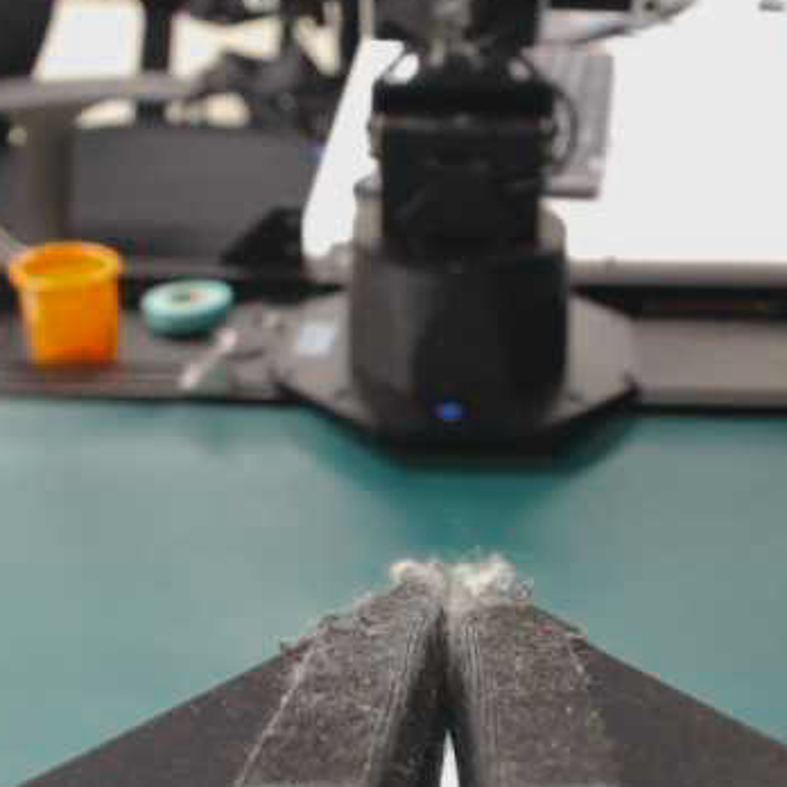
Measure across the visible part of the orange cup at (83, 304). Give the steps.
True span ≈ 5.7 cm
Endpoints: (21, 304), (118, 304)
Apparent span = 118 - 21 = 97 px
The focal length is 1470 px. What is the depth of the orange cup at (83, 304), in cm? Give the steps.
Distance = focal length × true span / apparent span = 1470 × 5.7 / 97 = 86.4 cm
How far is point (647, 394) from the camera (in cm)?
85.7
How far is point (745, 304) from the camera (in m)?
0.99
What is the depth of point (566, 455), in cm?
80.8
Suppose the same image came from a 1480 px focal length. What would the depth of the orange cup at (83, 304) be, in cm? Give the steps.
Distance = focal length × true span / apparent span = 1480 × 5.7 / 97 = 87.0 cm
